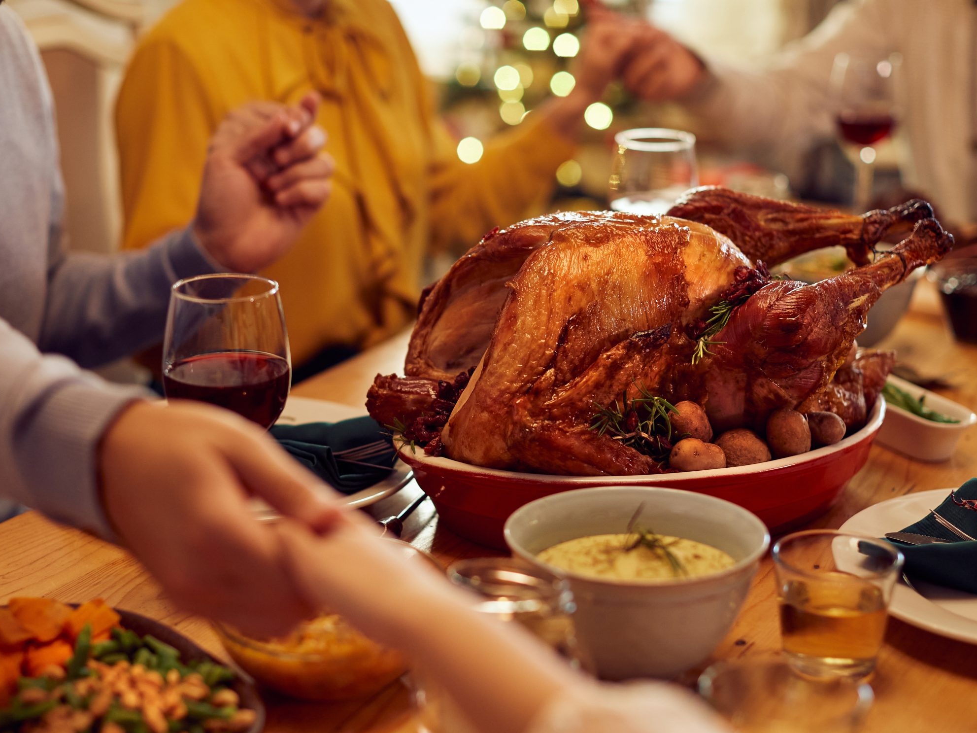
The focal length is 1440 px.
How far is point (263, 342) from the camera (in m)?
0.962
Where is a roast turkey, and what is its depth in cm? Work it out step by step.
Location: (645, 330)
Edge pixels: (372, 385), (948, 249)
Span in pixels = sqrt((948 - 372)^2 + (385 - 249)^2) = 592 px
Physical span: about 41.4 cm
Depth = focal length * physical span / span in pixels = 1440 * 41.4 / 592 = 100.7 cm
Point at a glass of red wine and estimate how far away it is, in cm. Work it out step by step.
Location: (864, 113)
Edge pixels: (862, 210), (865, 58)
Span in pixels = sqrt((865 - 862)^2 + (210 - 58)^2) = 152 px
Physical span: about 18.8 cm
Depth = focal length * physical span / span in pixels = 1440 * 18.8 / 152 = 178.1 cm
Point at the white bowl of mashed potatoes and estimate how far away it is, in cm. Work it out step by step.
Location: (645, 572)
Edge pixels: (504, 529), (743, 599)
Span in pixels = sqrt((743 - 504)^2 + (599 - 529)^2) = 249 px
Physical span: about 14.6 cm
Depth = focal length * physical span / span in pixels = 1440 * 14.6 / 249 = 84.4 cm
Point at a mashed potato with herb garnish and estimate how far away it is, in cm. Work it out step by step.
Location: (637, 556)
Edge pixels: (539, 554), (733, 559)
Span in pixels = sqrt((733 - 539)^2 + (559 - 554)^2) = 194 px
Physical span: about 11.5 cm
Depth = focal length * physical span / span in pixels = 1440 * 11.5 / 194 = 85.4 cm
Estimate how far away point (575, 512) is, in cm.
87.9
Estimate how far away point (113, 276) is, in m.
1.464
